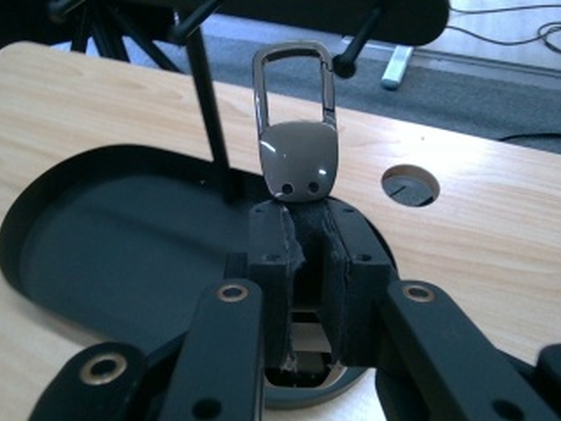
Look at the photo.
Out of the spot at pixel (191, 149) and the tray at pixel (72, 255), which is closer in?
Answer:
tray at pixel (72, 255)
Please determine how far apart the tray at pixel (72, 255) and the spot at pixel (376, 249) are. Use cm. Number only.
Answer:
28.4
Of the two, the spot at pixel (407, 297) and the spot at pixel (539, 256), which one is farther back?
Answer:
spot at pixel (539, 256)
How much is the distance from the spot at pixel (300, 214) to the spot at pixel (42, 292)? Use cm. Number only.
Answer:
25.6
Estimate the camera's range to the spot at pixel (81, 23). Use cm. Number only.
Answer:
124.1
